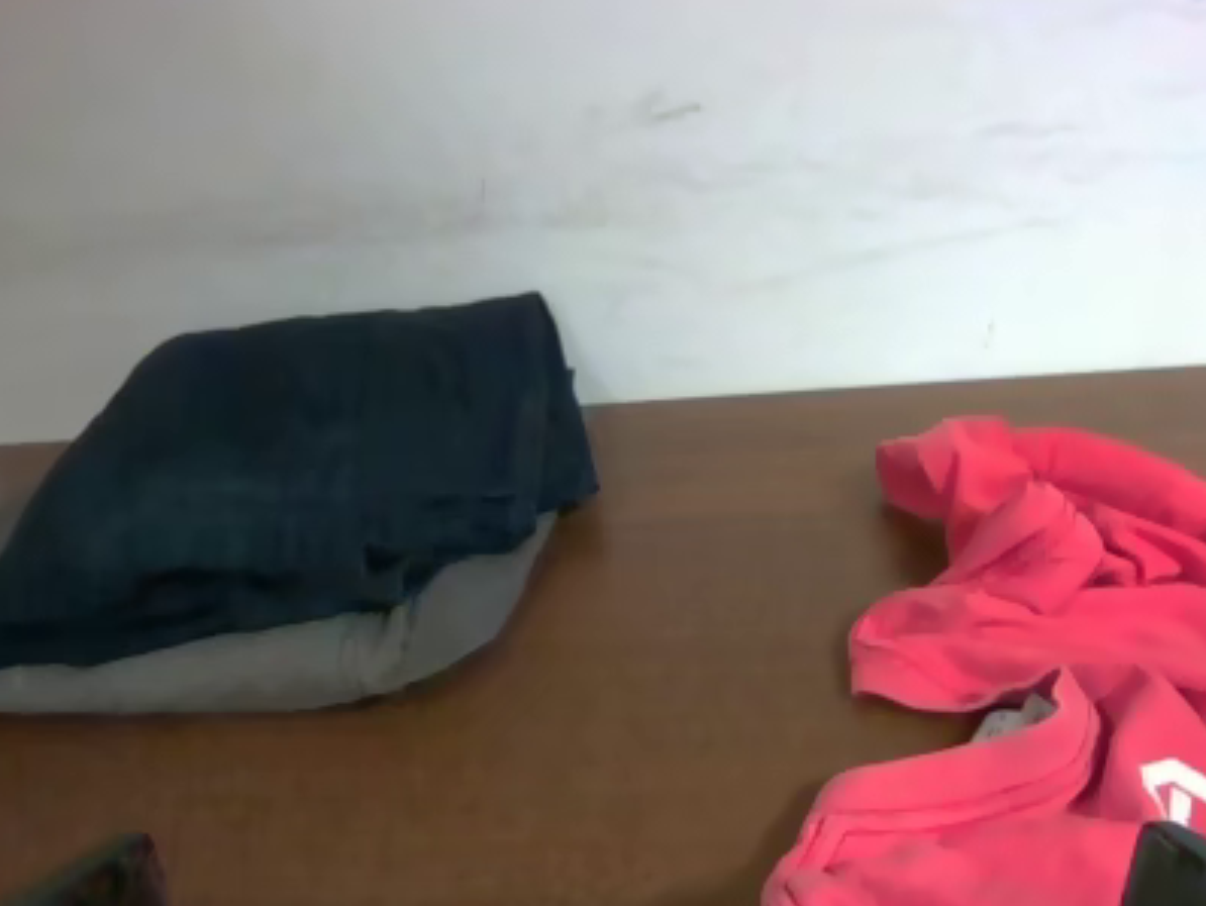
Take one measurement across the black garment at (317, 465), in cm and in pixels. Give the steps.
True span ≈ 27.2 cm
Edges: (20, 523), (576, 415)
Span in the image = √((576 - 20)² + (523 - 415)²) = 566 px
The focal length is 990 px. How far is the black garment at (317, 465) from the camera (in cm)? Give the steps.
Distance from the camera = focal length · true span / span in the image = 990 · 27.2 / 566 = 47.6 cm
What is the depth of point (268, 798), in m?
0.35
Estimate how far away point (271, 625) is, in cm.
38.2
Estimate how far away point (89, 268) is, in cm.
61.8
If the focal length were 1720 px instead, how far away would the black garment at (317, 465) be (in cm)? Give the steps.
Distance from the camera = focal length · true span / span in the image = 1720 · 27.2 / 566 = 82.7 cm
